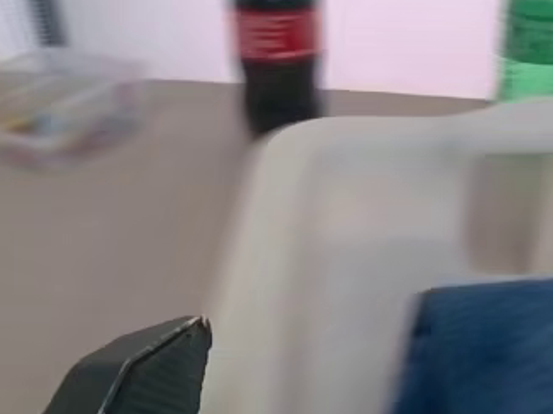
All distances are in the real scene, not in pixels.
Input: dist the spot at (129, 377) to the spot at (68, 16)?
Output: 84.0 centimeters
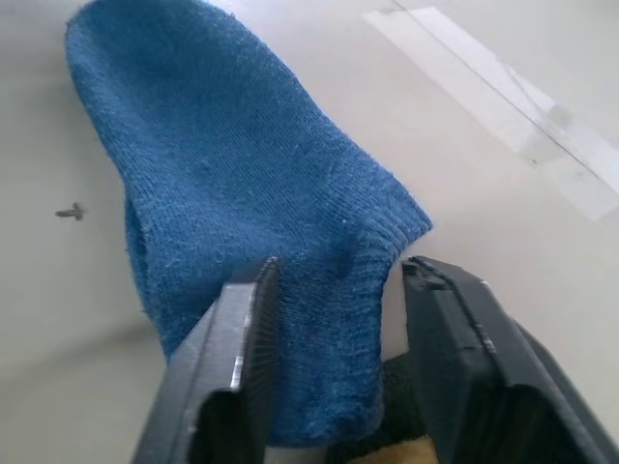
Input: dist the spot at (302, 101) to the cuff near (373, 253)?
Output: 6.3 centimeters
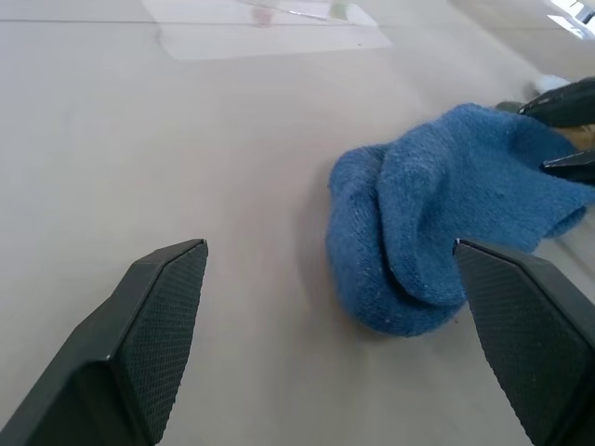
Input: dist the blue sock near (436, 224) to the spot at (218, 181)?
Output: 9.0 centimeters
